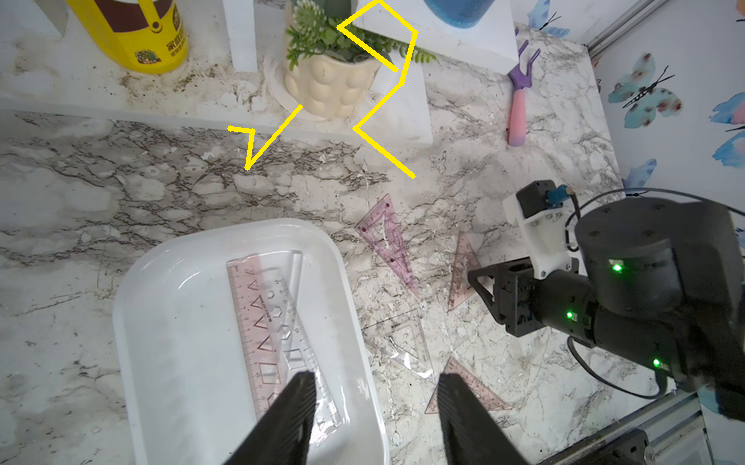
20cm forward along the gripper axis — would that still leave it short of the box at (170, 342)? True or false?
false
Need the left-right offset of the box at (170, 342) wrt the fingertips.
18.2cm left
